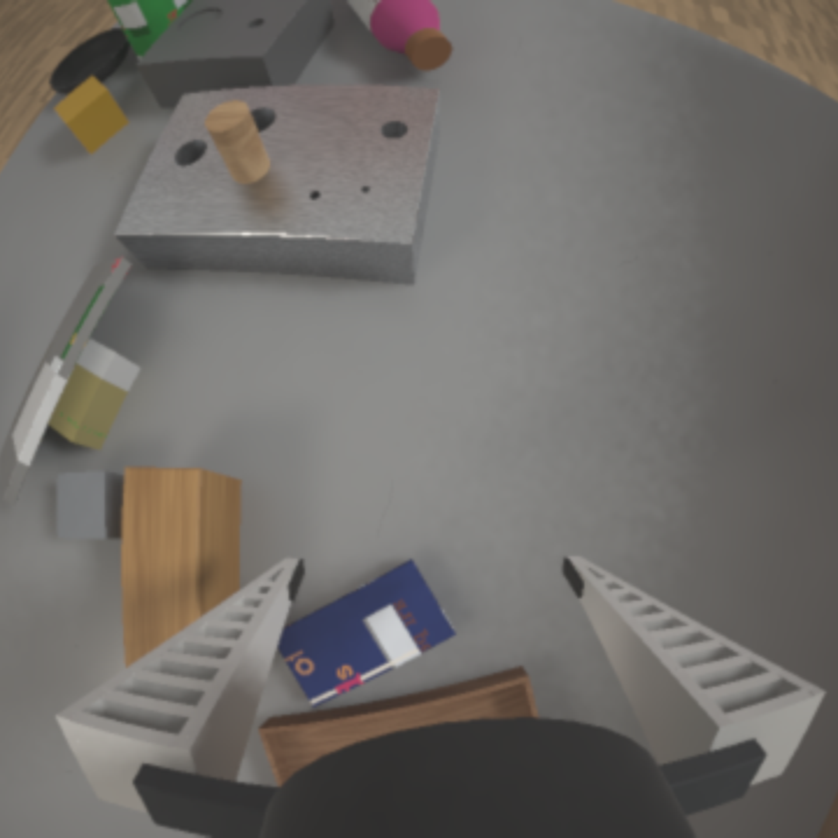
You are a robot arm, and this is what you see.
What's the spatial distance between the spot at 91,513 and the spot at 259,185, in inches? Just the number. 7.4
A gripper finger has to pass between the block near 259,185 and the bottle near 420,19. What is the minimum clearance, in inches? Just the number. 2.0
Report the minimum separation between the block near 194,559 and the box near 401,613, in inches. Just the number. 0.7
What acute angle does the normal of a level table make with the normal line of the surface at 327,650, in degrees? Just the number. 0
